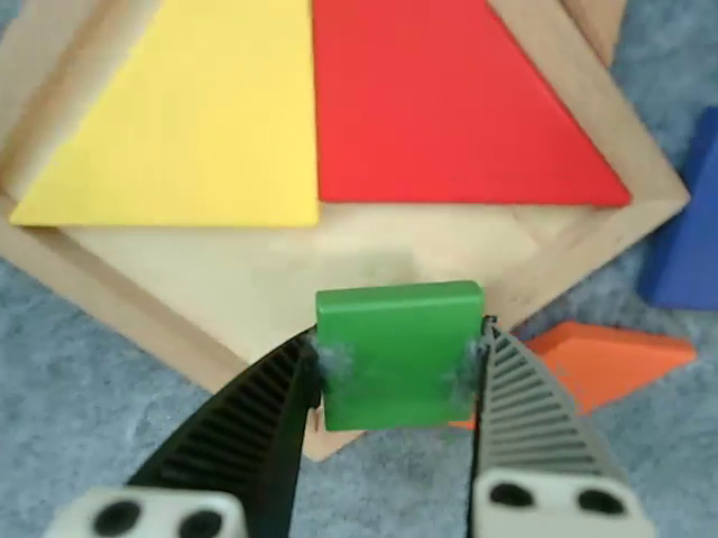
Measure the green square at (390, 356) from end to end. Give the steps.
True size ~ 3.3 cm
Edges: (321, 360), (468, 352)
Size in pixels = sqrt((468 - 321)**2 + (360 - 352)**2) = 147 px
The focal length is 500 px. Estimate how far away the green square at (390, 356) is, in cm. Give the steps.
Depth = focal length * true size / size in pixels = 500 * 3.3 / 147 = 11.2 cm
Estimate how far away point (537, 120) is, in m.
0.10
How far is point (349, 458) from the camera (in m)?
0.17
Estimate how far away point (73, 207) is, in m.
0.11
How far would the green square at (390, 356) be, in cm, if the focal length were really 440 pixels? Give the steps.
Depth = focal length * true size / size in pixels = 440 * 3.3 / 147 = 9.9 cm
